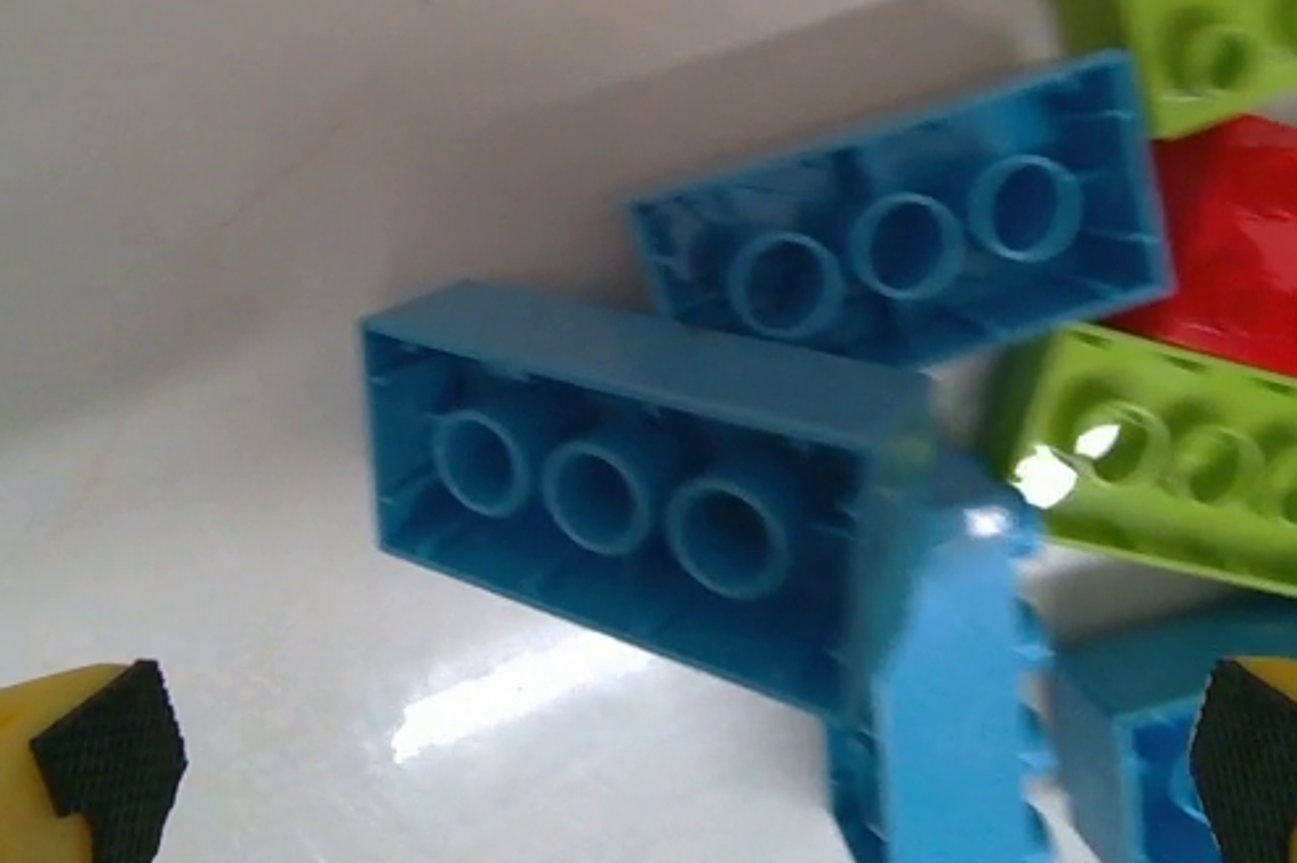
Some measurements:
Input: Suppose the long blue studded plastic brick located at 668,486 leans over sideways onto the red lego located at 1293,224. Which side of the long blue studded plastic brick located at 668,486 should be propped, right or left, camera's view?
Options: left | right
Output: right
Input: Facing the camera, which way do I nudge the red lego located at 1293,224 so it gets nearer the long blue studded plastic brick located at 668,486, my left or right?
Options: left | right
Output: right
